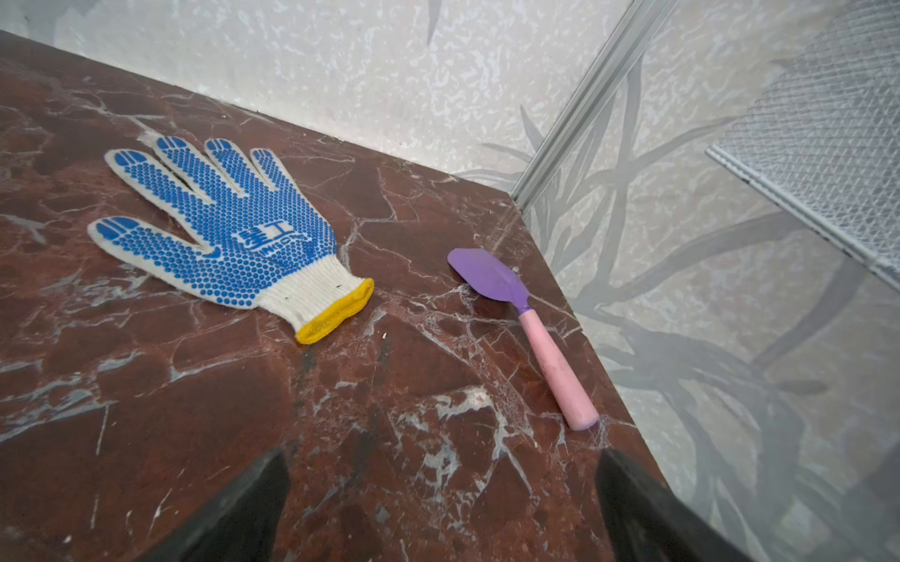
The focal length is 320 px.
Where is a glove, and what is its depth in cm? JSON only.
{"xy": [260, 258], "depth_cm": 23.1}
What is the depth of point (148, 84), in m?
0.32
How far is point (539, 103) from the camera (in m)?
0.47
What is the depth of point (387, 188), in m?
0.38
